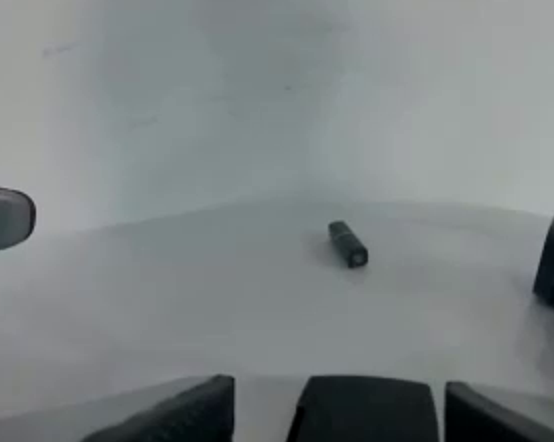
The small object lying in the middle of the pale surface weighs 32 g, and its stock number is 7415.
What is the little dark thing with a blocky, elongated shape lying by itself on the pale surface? It is a small, dark, stubby object with a squarish end, though exactly what it is isn't clear.
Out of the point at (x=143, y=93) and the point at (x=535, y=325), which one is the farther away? The more distant is the point at (x=143, y=93).
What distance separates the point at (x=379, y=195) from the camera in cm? Roughly 49.5 cm.
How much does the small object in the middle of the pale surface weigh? It weighs 32 g.
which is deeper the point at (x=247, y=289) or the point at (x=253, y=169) The point at (x=253, y=169).
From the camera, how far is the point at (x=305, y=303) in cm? It's 24.5 cm away.
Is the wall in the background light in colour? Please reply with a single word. Yes
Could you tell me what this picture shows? A small dark object lies on a smooth, pale surface in front of a whitish wall, with dark gripper parts along the bottom and other objects partly visible at the left and right edges.
